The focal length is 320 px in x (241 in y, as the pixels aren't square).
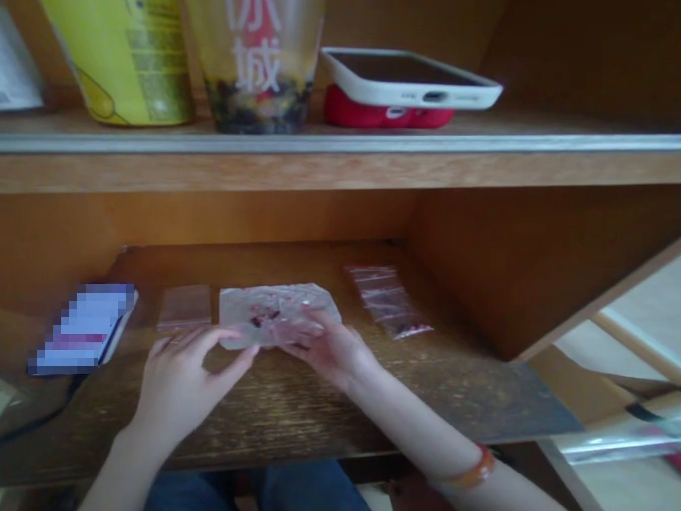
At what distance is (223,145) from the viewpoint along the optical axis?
0.482 feet

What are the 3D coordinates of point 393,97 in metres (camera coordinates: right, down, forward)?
(0.024, -0.101, 0.161)

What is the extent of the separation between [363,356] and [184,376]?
0.165 meters

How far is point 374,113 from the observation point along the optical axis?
216 mm

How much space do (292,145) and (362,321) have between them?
0.375m

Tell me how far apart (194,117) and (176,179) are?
8.7cm

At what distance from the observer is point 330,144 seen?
0.162 metres

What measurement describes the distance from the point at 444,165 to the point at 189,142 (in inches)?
5.07

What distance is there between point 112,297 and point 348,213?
0.438 meters

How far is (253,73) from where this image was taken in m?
0.151

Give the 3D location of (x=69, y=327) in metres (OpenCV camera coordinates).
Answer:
(-0.344, 0.122, 0.351)

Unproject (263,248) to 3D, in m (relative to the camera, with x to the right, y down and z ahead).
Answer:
(-0.153, -0.018, 0.611)

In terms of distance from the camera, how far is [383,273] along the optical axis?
53.8cm

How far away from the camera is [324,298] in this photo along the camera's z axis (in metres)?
0.499

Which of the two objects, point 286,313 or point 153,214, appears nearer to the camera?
point 286,313

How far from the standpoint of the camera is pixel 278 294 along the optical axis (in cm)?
49.2

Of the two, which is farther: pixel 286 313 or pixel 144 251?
pixel 144 251

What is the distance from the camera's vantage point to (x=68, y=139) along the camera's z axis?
0.128 meters

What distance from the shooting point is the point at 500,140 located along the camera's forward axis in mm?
183

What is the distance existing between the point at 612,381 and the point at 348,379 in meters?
0.446
